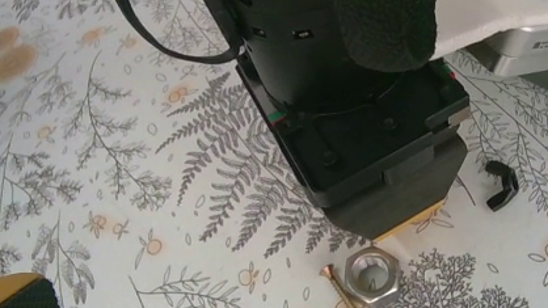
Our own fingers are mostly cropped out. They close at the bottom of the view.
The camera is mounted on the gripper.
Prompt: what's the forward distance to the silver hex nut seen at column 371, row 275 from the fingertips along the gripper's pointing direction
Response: 4 inches

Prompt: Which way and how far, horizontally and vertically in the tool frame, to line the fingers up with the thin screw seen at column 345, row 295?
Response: right by 1 inch; down by 4 inches

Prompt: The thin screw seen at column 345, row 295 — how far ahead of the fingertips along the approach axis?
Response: 4 inches

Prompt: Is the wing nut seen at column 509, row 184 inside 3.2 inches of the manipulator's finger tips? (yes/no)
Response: no

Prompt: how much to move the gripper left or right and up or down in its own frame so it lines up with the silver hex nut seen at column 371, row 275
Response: right by 1 inch and down by 4 inches

